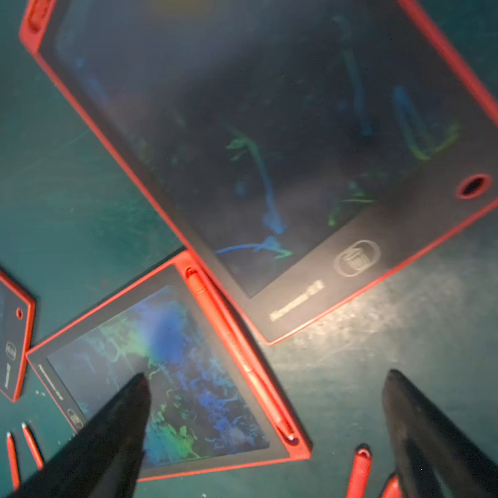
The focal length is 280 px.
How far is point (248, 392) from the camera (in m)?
0.181
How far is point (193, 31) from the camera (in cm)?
13.1
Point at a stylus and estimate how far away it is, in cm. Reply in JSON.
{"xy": [25, 431], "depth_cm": 30.4}
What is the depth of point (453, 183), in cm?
11.4
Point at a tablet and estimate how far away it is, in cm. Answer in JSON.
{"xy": [164, 330], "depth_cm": 19.1}
